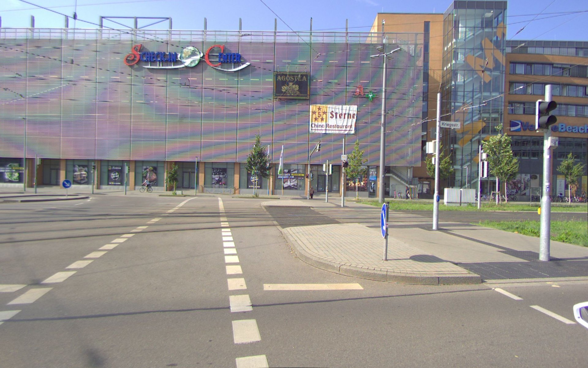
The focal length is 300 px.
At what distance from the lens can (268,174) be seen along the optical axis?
45412 millimetres

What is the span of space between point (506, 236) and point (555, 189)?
185 ft

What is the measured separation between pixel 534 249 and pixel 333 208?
1118 cm

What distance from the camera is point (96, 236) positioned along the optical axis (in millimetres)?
6988

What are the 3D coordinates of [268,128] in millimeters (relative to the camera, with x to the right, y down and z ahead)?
(-4191, -8185, 44688)

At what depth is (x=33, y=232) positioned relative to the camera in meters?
7.41

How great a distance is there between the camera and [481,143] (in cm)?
2653

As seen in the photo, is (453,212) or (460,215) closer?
(460,215)

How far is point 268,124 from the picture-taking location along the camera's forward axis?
44724 mm

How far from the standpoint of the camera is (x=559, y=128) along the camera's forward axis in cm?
5011

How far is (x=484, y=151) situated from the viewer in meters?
25.9

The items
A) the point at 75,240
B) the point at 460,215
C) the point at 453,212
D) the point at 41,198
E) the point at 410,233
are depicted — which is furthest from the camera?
the point at 41,198

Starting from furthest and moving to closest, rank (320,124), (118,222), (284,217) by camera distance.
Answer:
(320,124) > (284,217) > (118,222)

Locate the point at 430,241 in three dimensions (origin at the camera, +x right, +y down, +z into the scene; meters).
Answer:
(3.31, 1.31, 7.47)

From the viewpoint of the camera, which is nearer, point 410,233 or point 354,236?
point 354,236

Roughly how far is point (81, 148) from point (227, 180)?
22.9 meters

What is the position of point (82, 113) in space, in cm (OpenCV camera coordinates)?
(-3215, -1054, 4531)

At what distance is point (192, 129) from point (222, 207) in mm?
32881

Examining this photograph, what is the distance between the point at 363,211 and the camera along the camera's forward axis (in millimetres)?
15769

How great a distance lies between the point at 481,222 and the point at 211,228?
33.0 ft

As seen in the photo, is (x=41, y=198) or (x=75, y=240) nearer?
(x=75, y=240)

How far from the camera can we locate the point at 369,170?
4512 centimetres

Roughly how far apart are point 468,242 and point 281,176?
3867 cm
